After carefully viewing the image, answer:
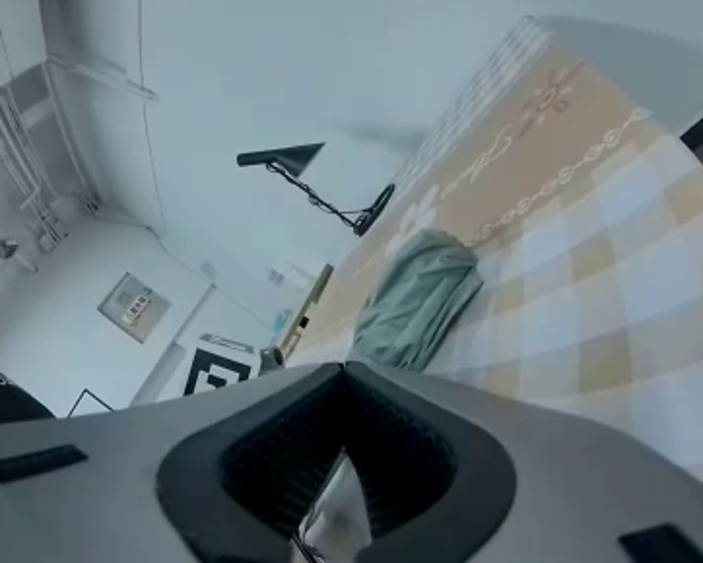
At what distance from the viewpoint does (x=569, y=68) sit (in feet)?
0.810

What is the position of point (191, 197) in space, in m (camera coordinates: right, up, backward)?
(-1.111, 0.549, -1.809)

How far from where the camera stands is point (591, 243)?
0.165m

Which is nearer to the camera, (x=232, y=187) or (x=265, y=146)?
(x=265, y=146)

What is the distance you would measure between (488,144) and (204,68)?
1244mm

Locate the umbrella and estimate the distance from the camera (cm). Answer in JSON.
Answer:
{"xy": [418, 296], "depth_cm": 25.4}

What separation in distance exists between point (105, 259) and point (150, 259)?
0.449 meters

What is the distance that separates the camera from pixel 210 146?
53.37 inches

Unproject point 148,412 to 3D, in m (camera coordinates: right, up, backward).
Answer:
(-0.053, -0.037, -0.069)

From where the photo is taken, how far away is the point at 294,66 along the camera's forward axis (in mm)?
864

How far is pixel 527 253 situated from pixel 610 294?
0.293 feet

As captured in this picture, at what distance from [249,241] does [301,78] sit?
4.282 ft

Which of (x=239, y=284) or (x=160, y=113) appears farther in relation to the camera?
(x=239, y=284)

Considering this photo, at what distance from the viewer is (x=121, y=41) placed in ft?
3.069

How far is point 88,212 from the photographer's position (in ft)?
7.722

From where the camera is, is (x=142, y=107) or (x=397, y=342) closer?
(x=397, y=342)

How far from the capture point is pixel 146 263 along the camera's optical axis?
256.2cm

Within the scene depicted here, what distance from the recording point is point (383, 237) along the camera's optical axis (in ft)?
2.323
